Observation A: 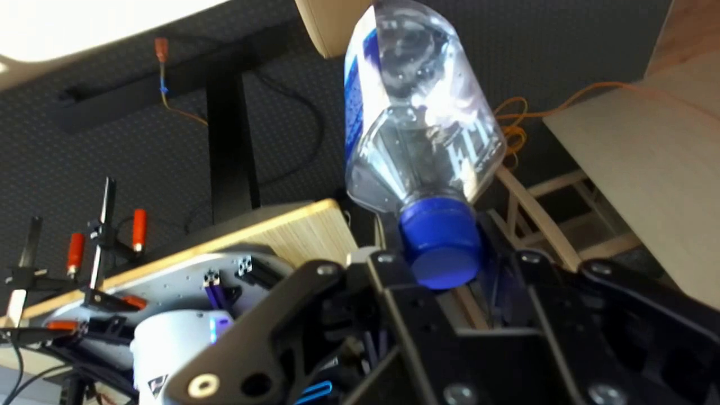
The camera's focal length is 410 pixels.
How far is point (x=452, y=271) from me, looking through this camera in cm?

15.1 cm

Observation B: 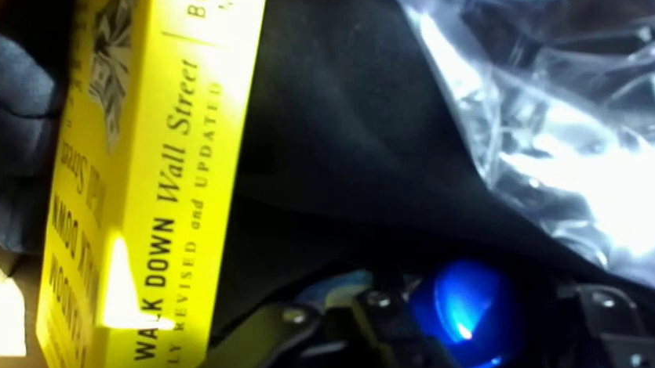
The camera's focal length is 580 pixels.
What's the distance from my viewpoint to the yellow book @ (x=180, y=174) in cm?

16.9 cm

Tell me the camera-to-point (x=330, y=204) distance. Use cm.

16.4 cm

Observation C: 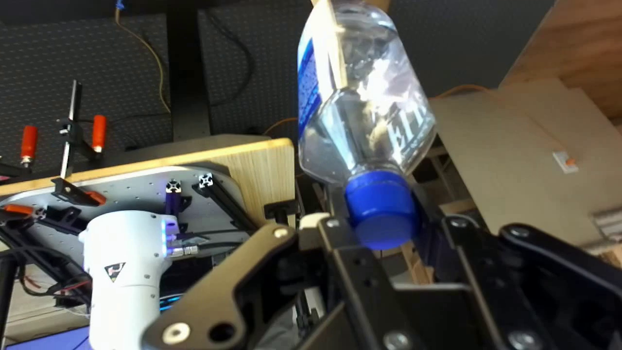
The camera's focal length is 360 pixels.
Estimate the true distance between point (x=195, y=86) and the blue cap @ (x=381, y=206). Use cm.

77.8 cm

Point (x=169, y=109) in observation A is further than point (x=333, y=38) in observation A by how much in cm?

72.9 cm

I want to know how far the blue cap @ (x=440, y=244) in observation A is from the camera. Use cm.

14.3 cm

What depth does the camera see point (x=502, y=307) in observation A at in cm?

13.4 cm

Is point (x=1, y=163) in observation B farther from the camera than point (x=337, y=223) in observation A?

no

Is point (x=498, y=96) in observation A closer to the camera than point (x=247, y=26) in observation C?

no

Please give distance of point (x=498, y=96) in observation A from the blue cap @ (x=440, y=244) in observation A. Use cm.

160.3 cm

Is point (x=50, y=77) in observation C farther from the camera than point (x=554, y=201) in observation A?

no

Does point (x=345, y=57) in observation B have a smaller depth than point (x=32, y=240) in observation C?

yes

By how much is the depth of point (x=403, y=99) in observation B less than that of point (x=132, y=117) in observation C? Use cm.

134.2 cm

